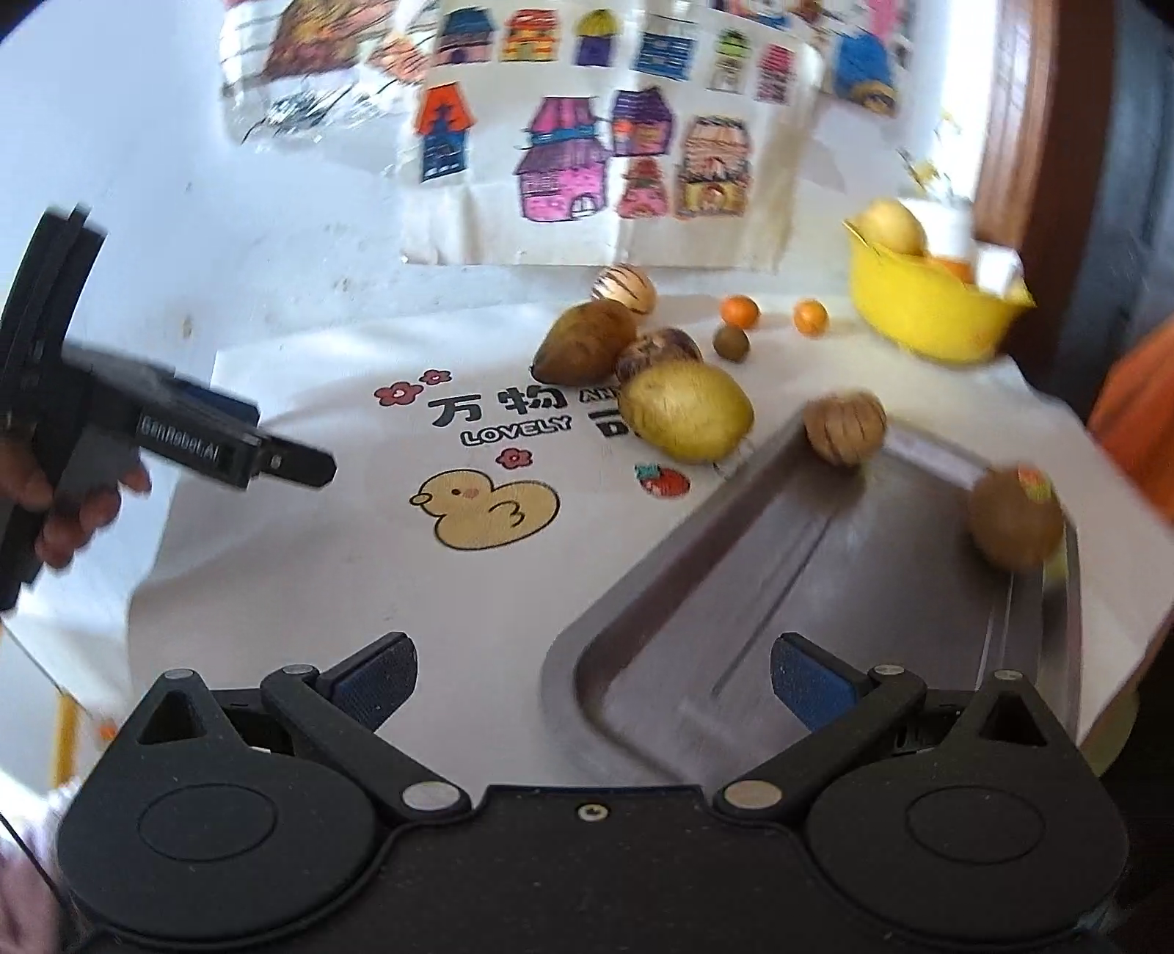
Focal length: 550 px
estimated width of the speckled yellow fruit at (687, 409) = 6.5 centimeters.
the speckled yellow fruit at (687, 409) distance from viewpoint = 27.1 centimeters.
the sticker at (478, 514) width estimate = 6.8 centimeters.
